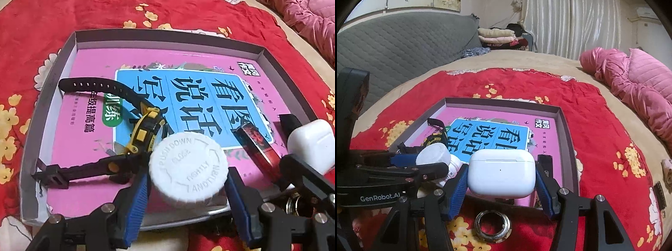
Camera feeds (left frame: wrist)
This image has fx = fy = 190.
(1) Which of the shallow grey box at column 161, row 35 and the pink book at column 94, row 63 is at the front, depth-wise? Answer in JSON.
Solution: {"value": "pink book"}
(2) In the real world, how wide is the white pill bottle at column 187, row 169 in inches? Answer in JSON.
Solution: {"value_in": 1.9}
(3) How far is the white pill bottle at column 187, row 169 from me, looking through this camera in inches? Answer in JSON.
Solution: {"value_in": 4.2}
